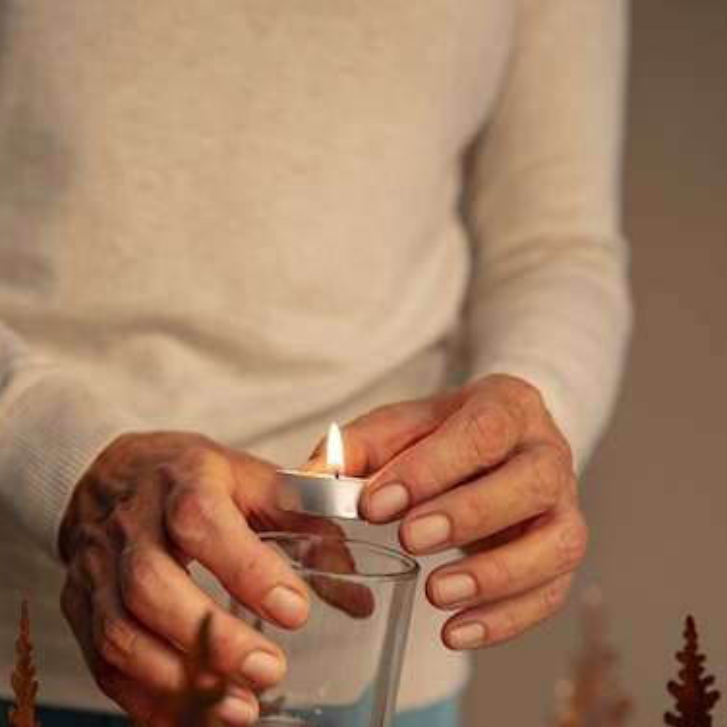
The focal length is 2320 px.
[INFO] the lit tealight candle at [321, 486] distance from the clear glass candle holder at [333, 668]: 6.6 centimetres.
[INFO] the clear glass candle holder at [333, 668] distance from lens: 82.7 centimetres.
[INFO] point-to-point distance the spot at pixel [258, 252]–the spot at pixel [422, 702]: 24.6 centimetres.
